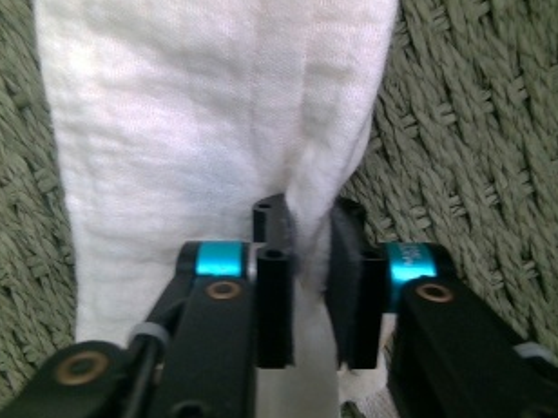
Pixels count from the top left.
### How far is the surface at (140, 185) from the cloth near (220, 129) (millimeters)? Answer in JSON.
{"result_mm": 22}

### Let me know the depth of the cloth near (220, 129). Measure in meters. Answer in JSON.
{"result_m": 0.089}

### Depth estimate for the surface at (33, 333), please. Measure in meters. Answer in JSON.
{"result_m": 0.117}

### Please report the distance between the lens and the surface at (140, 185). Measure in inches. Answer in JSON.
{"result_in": 3.5}

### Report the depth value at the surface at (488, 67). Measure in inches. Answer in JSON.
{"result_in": 4.0}

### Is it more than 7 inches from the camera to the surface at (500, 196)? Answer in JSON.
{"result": false}

